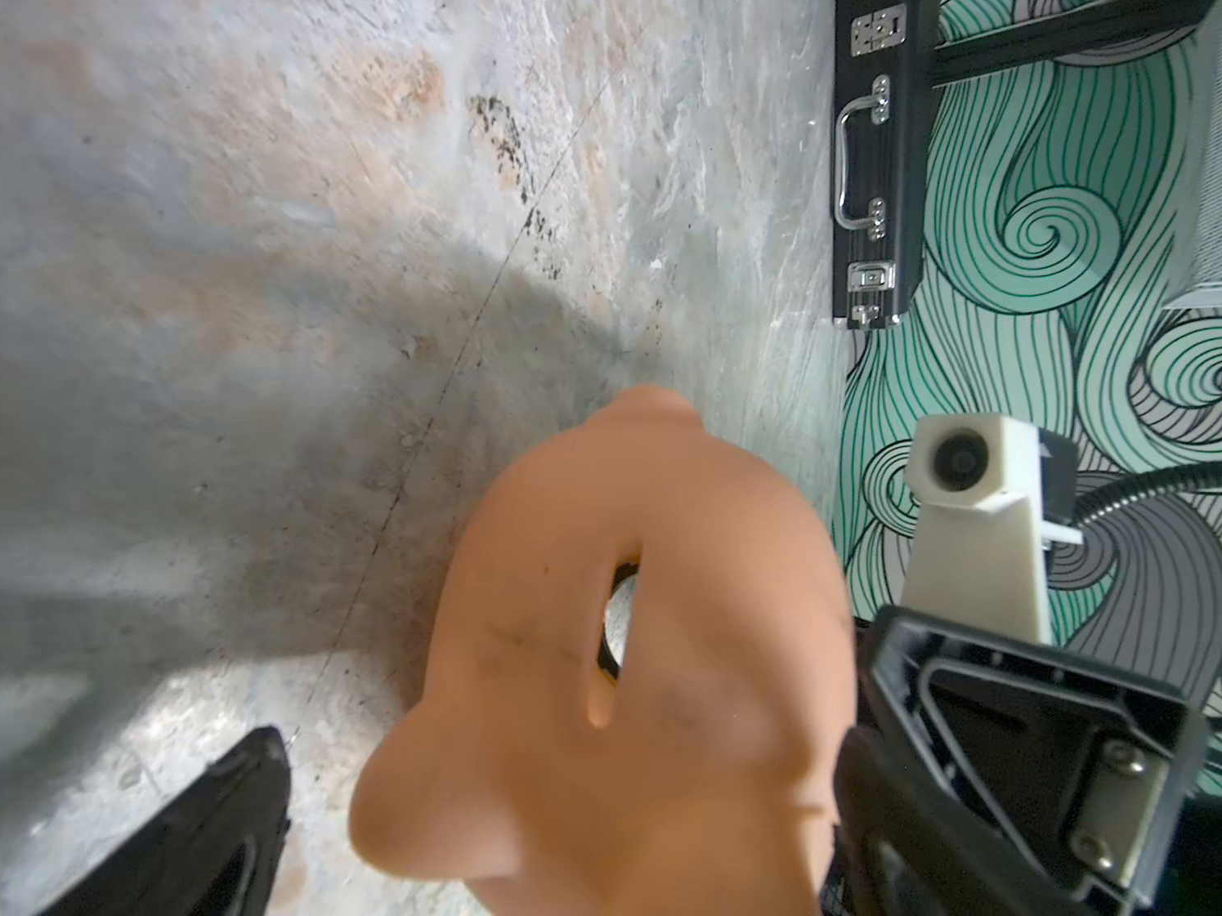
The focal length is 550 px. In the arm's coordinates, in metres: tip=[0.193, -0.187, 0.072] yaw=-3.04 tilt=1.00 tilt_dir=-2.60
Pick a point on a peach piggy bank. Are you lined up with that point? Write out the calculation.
Peach piggy bank: at (579, 791)
Where the gripper would land if lowered vertically: (555, 745)
Error right in the image ≈ 0.000 m
Error up in the image ≈ -0.007 m
Image right, in the arm's axes = (cos(yaw), sin(yaw)) = (cos(-3.04), sin(-3.04)) = (-0.995, -0.101)
Image up, in the arm's axes = (-sin(yaw), cos(yaw)) = (0.101, -0.995)
Move = error right * image right + error up * image up = 0.000 * (-0.995, -0.101) + (-0.007) * (0.101, -0.995) = (-0.001, 0.007) m
Goal = tip + move = (0.193, -0.187) + (-0.001, 0.007) = (0.192, -0.180) m
Distance to move = sqrt((-0.001)^2 + 0.007^2) = 0.007 m
Lined up (within 0.02 m)? 0.007 < 0.02, so yes
